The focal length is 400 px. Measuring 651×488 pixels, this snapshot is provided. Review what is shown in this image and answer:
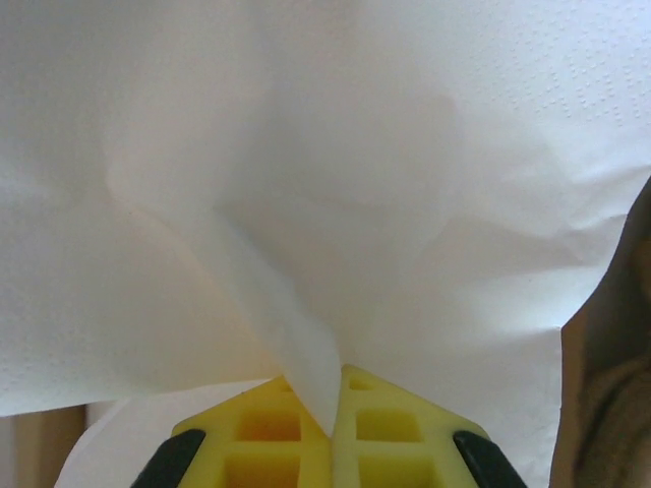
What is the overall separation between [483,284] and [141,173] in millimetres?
107

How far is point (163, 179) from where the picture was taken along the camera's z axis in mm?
109

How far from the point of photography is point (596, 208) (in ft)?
0.412

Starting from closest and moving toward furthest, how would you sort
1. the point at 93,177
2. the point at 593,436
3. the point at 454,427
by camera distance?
the point at 454,427
the point at 93,177
the point at 593,436

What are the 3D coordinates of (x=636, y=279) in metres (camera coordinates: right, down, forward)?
(0.133, 0.015, 0.169)

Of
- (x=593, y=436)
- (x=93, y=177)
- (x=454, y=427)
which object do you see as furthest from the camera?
(x=593, y=436)

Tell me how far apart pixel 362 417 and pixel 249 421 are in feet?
0.066

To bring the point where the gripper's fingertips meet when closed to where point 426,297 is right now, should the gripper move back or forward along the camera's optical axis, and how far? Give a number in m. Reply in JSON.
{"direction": "forward", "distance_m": 0.030}

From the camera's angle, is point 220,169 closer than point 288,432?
No

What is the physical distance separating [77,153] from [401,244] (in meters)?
0.095

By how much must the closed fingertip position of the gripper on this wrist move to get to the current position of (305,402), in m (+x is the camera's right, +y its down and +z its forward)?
(-0.005, -0.005, -0.021)

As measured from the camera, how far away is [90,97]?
10.7 centimetres

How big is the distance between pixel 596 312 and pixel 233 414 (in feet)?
0.565

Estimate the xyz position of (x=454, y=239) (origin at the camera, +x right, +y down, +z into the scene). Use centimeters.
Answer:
(4.1, -0.1, 12.6)

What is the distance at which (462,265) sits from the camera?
12.6cm

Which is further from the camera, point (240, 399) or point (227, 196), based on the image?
point (227, 196)

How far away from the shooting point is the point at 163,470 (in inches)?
2.13

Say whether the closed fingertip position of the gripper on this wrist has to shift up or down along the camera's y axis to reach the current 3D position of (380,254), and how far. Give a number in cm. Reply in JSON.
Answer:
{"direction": "up", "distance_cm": 3.0}

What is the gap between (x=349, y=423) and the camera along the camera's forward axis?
2.62 inches

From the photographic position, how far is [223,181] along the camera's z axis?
0.109 meters

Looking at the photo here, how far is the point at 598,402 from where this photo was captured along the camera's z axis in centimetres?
16.0

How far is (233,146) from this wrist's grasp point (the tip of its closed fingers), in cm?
6.7

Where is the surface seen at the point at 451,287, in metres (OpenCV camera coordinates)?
(0.040, 0.014, 0.125)

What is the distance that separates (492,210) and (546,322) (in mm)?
39

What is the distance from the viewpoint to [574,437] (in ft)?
0.526

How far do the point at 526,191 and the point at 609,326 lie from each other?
0.303ft

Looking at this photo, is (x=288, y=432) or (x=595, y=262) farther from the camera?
(x=595, y=262)
